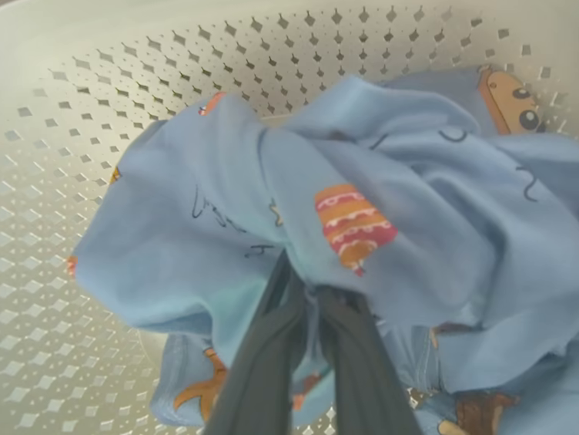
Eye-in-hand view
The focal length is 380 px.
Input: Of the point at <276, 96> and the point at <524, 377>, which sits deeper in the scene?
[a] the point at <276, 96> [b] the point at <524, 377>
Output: a
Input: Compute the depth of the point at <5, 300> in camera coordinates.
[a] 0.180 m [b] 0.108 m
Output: a
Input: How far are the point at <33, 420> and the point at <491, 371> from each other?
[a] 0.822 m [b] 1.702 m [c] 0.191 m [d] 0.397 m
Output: c
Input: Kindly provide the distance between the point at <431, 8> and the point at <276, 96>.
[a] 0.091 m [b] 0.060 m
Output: a
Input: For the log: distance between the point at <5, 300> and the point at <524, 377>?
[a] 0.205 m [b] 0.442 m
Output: a
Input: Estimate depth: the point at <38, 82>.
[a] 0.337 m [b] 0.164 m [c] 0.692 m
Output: b
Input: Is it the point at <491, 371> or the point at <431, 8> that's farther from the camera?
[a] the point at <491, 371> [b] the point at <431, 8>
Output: b
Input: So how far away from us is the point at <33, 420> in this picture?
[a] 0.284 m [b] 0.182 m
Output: b
